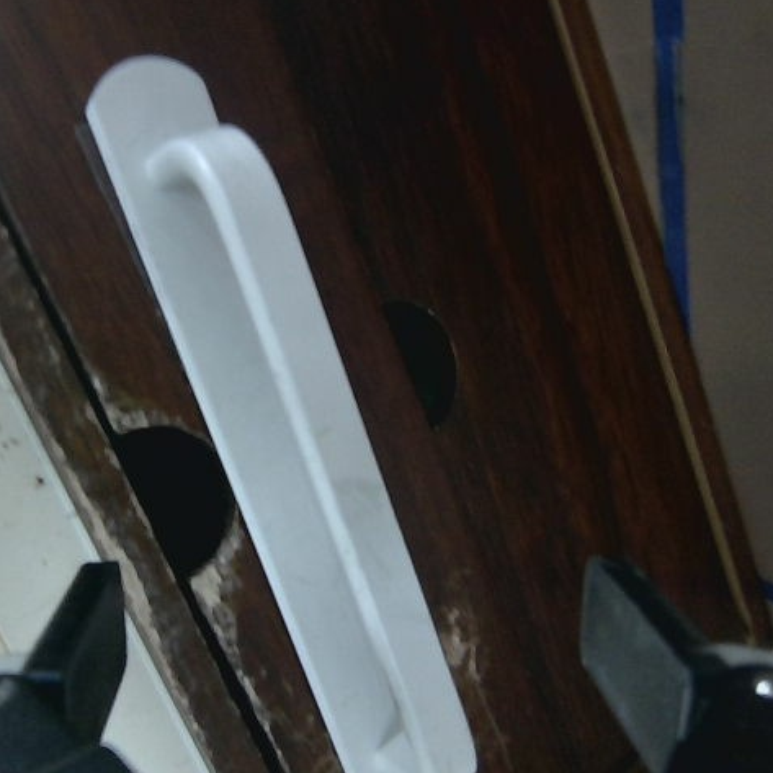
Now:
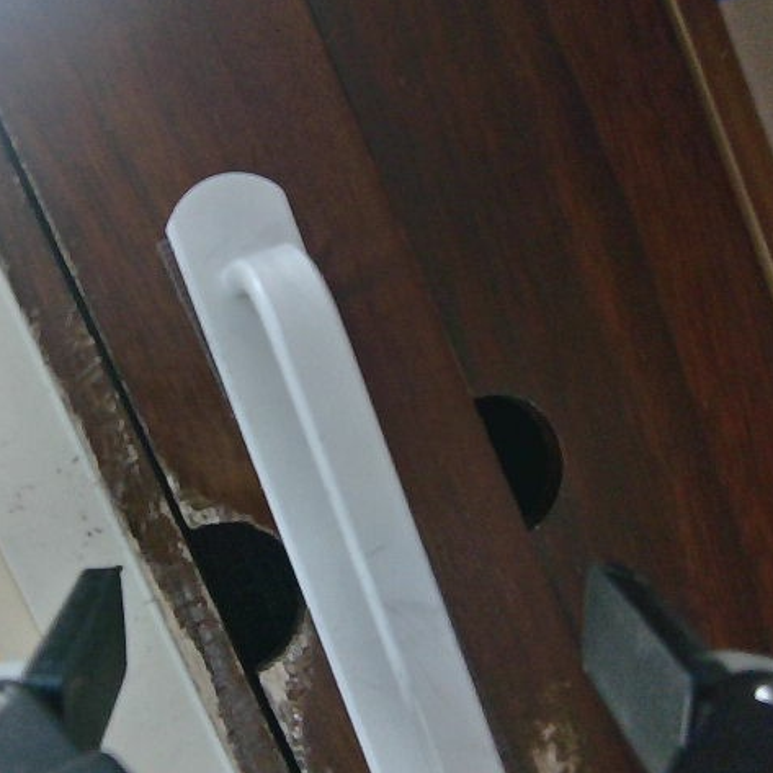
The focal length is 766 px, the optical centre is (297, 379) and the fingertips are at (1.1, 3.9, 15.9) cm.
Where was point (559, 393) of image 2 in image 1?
[451, 301]
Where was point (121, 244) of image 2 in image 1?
[36, 125]
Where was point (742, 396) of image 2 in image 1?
[596, 308]
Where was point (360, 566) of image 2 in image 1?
[308, 449]
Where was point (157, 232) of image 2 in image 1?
[75, 115]
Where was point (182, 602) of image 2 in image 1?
[111, 511]
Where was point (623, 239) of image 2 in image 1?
[501, 159]
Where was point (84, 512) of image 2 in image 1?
out of view
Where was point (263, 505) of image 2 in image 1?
[194, 408]
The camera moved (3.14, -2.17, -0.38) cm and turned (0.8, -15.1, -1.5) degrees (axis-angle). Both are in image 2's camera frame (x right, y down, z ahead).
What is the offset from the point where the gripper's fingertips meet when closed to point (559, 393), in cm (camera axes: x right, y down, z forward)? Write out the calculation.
Match in image 1: (451, 301)
Lens distortion: small
Corrected for the turn = (451, 301) rotated by (-0.8, 15.1, 1.5) degrees = (680, 312)
Shift in x = 680 - 559 = 121 px
Pixels from centre = 680 - 297 = 383 px
Depth = (focal length × move right - pixels from centre × move ahead) / shift = (766 × 3.14 - 383 × (-0.38)) / 121 = (2405.24 - (-145.54)) / 121 = 2550.78 / 121 = 21.1 cm
Right of the camera = (x - centre x) × depth / focal length = (559 - 297) × 21.1 / 766 = 7.2 cm
Down from the camera = (y - centre y) × depth / focal length = (393 - 379) × 21.1 / 766 = 0.4 cm
From the fingertips = (right, down, depth) - fingertips = (7.2, 0.4, 21.1) - (1.1, 3.9, 15.9) = (6.1, -3.5, 5.2) cm
Would closing now pinch that exact spot? no
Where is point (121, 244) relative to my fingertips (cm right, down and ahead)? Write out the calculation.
Match in image 1: (36, 125)
Lens distortion: small
Corrected for the turn = (36, 125) rotated by (-0.8, 15.1, 1.5) degrees = (254, 145)
Shift in x = 254 - 121 = 133 px
Pixels from centre = 254 - 297 = -43 px
Depth = (focal length × move right - pixels from centre × move ahead) / shift = (766 × 3.14 - (-43) × (-0.38)) / 133 = (2405.24 - 16.34) / 133 = 2388.9 / 133 = 18.0 cm
Right of the camera = (x - centre x) × depth / focal length = (121 - 297) × 18.0 / 766 = -4.1 cm
Down from the camera = (y - centre y) × depth / focal length = (244 - 379) × 18.0 / 766 = -3.2 cm
From the fingertips = (right, down, depth) - fingertips = (-4.1, -3.2, 18.0) - (1.1, 3.9, 15.9) = (-5.2, -7.1, 2.1) cm
Would closing now pinch that exact spot? no
